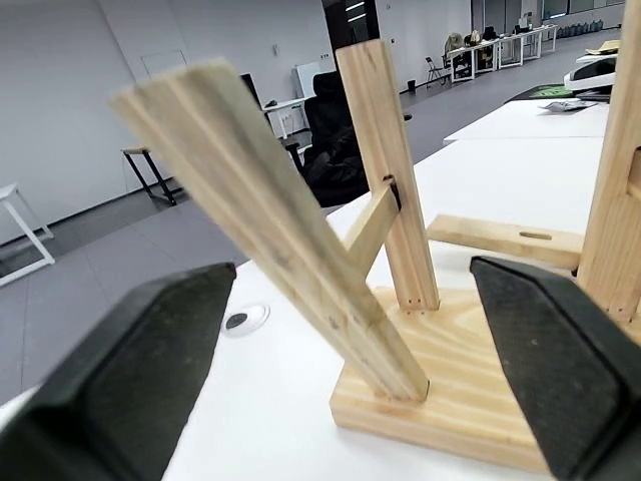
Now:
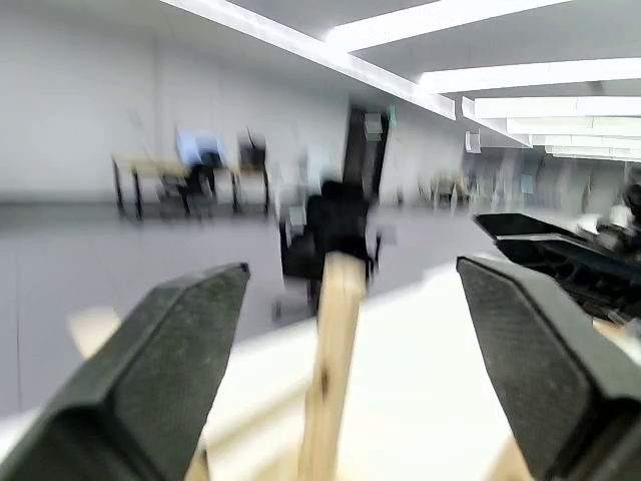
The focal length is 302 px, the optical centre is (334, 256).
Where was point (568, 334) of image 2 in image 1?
on the gripper
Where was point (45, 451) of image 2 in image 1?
on the gripper
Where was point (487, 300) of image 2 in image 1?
on the gripper
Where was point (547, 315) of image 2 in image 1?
on the gripper
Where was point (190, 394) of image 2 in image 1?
on the gripper
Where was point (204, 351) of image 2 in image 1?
on the gripper
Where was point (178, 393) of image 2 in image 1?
on the gripper
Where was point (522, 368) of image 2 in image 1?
on the gripper
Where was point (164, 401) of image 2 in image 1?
on the gripper
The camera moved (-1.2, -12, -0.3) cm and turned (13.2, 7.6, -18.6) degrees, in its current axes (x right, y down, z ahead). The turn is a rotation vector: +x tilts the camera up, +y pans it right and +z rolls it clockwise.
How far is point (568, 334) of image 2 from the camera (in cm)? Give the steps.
Same point in image 1: it moves with the camera, so can't triangulate
Depth ≈ 5.7 cm
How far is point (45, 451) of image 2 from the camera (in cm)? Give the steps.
Same point in image 1: it moves with the camera, so can't triangulate
Depth ≈ 4.1 cm
